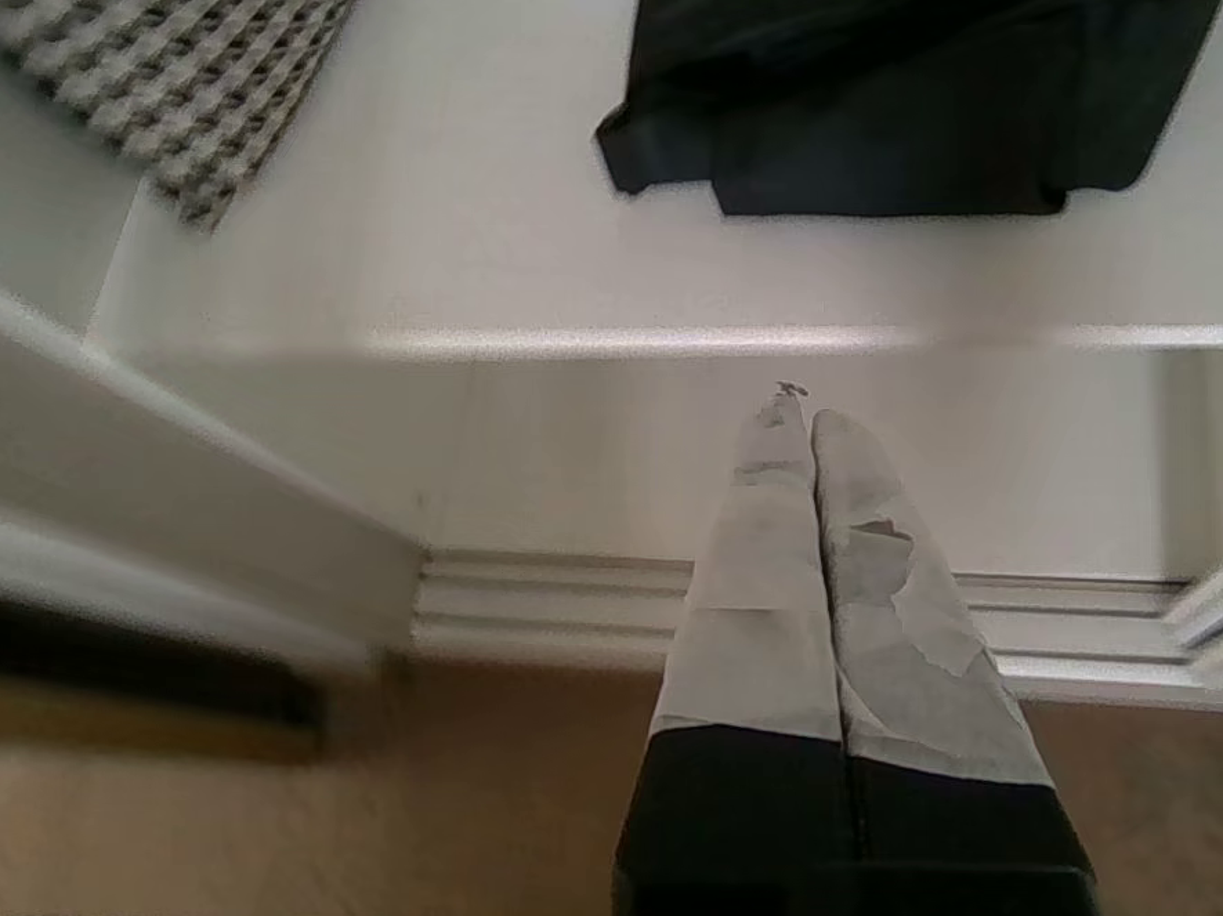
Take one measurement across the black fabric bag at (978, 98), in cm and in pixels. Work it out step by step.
Physical size ≈ 25.7 cm
Opposite edges: (626, 98), (1176, 98)
Size in pixels = 1176 - 626 = 550 px
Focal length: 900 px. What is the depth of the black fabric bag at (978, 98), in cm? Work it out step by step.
Depth = focal length * physical size / size in pixels = 900 * 25.7 / 550 = 42.1 cm
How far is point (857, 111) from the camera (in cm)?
41.3
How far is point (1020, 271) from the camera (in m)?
0.439
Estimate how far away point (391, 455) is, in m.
0.825
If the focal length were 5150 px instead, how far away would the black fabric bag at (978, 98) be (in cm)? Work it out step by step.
Depth = focal length * physical size / size in pixels = 5150 * 25.7 / 550 = 240.6 cm
